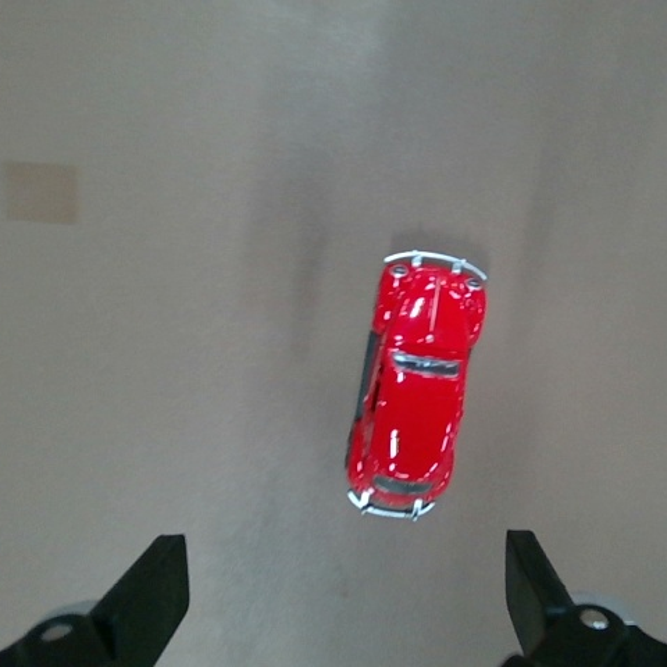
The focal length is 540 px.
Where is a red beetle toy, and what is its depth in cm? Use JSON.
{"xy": [430, 298], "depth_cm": 21.0}
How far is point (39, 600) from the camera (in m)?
0.244
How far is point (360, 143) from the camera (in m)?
0.220
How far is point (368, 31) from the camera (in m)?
0.213
